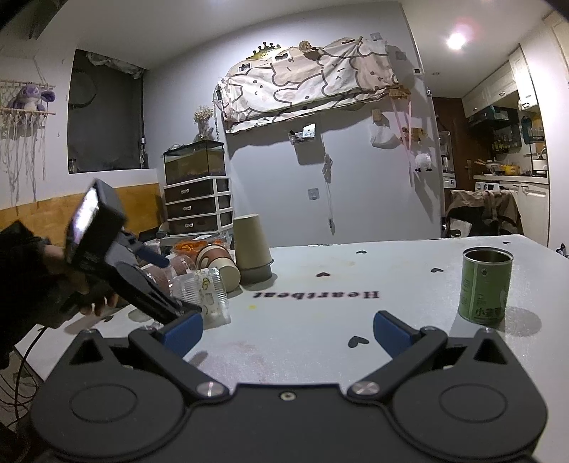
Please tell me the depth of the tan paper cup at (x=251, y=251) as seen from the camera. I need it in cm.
51.4 centimeters.

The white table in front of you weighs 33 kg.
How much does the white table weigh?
33 kg

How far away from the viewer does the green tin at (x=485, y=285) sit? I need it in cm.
24.5 centimeters.

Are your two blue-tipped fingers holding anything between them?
No, nothing

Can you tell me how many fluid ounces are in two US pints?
There are 32 US fluid ounces in two US pints.

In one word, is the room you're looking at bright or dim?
Bright

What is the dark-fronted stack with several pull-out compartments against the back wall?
A set of drawers

